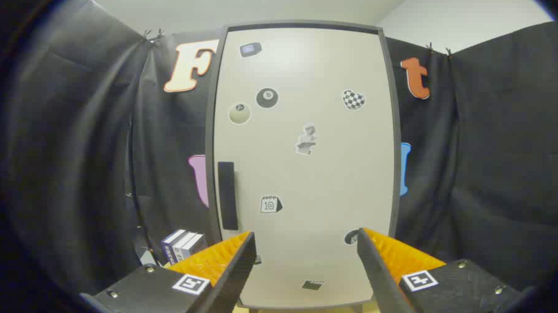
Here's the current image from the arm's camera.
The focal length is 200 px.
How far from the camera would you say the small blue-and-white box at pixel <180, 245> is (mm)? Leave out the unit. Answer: 566
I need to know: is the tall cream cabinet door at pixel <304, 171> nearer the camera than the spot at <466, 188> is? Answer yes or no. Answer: Yes
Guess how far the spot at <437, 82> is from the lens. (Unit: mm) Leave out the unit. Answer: 799
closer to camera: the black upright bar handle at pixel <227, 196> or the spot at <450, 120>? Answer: black upright bar handle at pixel <227, 196>
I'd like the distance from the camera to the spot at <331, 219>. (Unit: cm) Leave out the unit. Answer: 36
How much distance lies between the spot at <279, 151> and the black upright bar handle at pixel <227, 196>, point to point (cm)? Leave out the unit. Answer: 13
